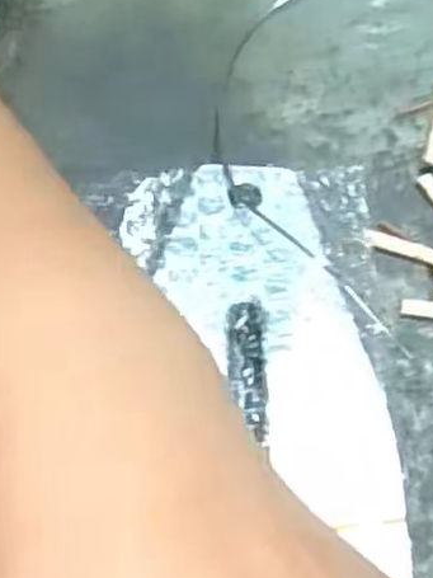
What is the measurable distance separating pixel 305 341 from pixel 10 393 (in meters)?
0.079

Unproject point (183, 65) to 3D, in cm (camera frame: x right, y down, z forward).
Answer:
(-1.0, -7.2, 27.3)

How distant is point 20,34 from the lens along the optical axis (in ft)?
0.914

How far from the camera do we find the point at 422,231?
24.5 centimetres

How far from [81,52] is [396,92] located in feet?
0.333

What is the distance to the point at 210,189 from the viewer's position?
235 mm

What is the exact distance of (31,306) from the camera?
0.162 m

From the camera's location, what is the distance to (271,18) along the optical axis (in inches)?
11.05

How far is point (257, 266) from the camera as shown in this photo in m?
0.221

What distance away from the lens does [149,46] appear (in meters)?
0.277

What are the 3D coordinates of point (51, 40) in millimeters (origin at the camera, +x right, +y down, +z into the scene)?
(-53, -81, 279)

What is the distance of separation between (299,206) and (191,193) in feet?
0.097

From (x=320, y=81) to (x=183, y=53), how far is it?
0.147 feet

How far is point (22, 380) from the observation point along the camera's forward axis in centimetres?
15.4

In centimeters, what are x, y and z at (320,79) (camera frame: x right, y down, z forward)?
(3.3, -6.7, 27.1)

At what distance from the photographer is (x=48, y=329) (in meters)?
0.160
